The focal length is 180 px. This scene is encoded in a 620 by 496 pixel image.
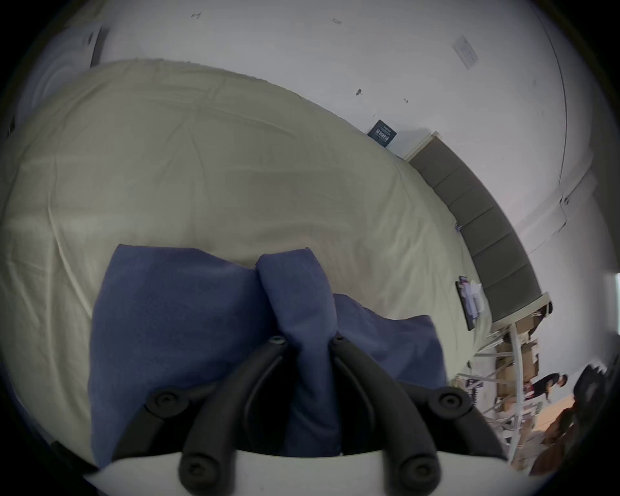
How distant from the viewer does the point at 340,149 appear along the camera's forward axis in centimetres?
43.9

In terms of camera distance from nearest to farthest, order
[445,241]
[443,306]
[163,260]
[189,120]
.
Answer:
[163,260], [189,120], [443,306], [445,241]

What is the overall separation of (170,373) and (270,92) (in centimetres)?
75.6

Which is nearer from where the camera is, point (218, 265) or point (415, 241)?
point (218, 265)

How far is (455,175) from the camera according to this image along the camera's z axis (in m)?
0.775

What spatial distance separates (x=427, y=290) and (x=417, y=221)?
0.235 meters

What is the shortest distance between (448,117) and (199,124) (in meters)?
1.482

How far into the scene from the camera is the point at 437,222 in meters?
0.613

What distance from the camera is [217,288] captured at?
0.389ft

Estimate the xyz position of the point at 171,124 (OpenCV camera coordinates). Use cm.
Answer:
(-20.8, -18.6, 18.0)

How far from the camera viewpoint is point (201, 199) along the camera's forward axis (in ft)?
0.528

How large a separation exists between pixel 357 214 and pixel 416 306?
7.39 inches

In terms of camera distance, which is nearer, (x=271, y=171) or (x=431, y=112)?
(x=271, y=171)

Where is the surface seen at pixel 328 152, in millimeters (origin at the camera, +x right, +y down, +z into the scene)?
(41, -218, 378)

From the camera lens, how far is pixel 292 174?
0.850ft

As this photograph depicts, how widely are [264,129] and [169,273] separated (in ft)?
1.004

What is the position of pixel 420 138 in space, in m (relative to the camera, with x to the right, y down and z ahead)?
(0.788, -0.785, 0.999)

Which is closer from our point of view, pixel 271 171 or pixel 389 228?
pixel 271 171

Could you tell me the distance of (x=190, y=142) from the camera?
185 mm

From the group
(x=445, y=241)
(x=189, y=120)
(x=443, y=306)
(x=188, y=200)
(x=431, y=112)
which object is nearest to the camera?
(x=188, y=200)

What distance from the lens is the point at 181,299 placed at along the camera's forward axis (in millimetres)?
105

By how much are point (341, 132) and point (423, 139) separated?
2.913ft

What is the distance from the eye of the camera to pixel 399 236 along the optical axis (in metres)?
0.352
